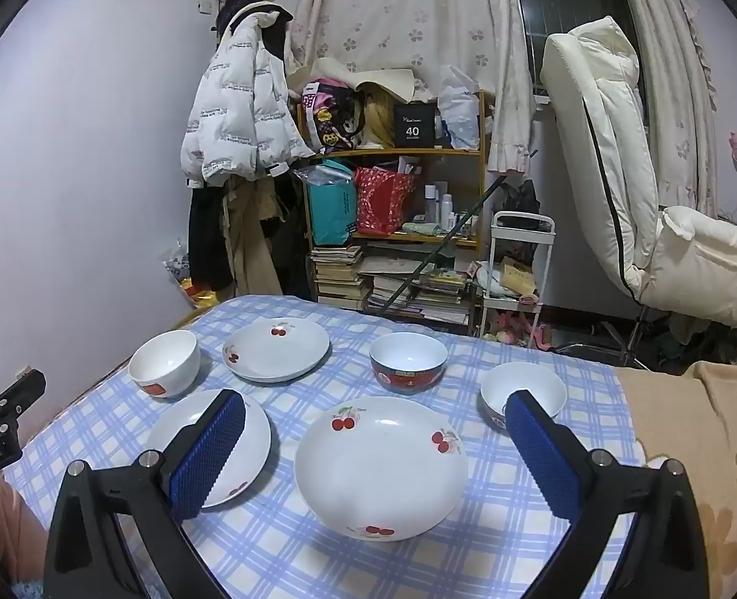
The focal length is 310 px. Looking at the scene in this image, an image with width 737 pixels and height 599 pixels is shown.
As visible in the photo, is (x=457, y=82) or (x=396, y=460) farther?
(x=457, y=82)

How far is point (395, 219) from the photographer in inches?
44.45

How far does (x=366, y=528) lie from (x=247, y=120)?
110.7 cm

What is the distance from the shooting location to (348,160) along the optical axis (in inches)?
43.33

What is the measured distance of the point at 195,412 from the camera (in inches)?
14.96

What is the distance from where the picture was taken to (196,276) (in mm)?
1167

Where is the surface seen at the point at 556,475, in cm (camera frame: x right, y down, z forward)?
(5.1, 4.8, 6.2)

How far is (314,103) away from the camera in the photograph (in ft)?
3.150

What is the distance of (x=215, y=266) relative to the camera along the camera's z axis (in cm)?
117.9

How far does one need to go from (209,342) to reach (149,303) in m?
0.906

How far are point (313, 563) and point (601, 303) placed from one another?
1519 mm

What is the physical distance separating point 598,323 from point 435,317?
0.821 meters

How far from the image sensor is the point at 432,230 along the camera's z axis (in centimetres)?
108.0

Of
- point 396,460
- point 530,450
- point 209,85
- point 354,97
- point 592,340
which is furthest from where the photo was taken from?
point 592,340

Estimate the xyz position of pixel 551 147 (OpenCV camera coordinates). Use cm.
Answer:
(73.6, -62.1, 97.4)

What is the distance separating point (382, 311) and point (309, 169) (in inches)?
24.14

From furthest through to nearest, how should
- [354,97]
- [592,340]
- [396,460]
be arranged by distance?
[592,340] → [354,97] → [396,460]

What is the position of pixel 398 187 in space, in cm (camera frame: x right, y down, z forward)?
(10.7, -40.4, 106.4)

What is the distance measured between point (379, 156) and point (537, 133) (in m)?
0.655

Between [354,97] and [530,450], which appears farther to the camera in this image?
[354,97]

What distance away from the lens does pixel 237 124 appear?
82.2cm

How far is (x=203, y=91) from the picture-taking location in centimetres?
77.6
